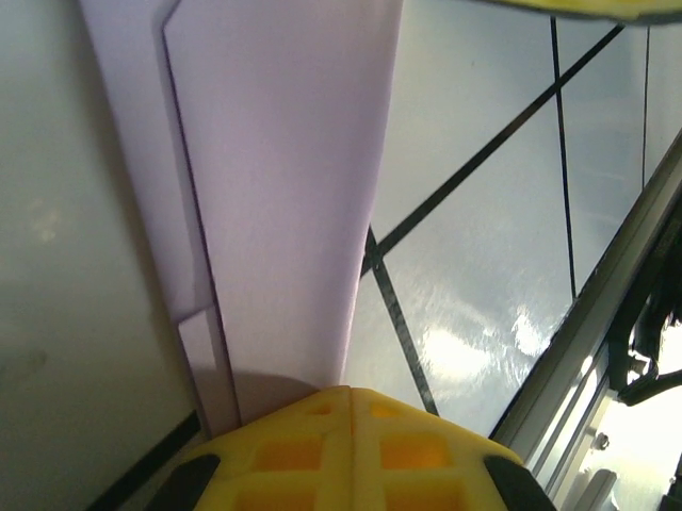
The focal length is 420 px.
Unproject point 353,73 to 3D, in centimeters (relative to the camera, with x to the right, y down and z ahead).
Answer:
(0.3, -3.5, 8.0)

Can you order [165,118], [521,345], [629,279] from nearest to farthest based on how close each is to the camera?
[165,118] → [521,345] → [629,279]

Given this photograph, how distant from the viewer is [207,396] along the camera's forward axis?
71 millimetres

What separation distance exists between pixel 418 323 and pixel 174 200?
7.1 cm

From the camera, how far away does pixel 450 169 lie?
10.9 centimetres

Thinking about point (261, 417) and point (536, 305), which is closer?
point (261, 417)

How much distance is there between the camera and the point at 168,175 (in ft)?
0.202

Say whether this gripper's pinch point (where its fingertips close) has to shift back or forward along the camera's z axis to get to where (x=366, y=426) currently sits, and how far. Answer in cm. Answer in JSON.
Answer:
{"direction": "back", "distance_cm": 2.1}

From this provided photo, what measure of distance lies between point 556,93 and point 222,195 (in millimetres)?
128

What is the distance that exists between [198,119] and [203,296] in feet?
0.090

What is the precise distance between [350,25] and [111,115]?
4.6 centimetres

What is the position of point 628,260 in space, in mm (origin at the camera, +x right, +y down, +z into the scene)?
(170, 1, 246)

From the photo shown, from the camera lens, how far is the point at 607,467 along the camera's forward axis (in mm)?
280

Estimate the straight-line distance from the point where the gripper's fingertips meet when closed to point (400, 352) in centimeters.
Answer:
2.2

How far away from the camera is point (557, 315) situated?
18.1 cm

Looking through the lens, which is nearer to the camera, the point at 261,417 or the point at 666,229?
the point at 261,417

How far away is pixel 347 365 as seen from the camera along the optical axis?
0.095 metres

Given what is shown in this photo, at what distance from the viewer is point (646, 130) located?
0.731ft

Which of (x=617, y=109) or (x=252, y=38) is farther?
(x=617, y=109)

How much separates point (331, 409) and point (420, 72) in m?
0.075

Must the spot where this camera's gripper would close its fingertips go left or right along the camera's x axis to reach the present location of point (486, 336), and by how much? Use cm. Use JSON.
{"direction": "right", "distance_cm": 4.7}

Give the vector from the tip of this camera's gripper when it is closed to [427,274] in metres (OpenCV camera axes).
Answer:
(0.022, -0.030, 0.016)

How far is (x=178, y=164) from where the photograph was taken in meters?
0.062

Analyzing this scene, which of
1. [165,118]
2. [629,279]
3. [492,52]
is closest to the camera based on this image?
[165,118]

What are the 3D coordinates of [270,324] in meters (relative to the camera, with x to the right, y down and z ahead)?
(-0.013, 0.012, 0.077)

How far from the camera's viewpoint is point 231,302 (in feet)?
0.234

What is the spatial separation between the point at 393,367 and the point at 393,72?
2.74 inches
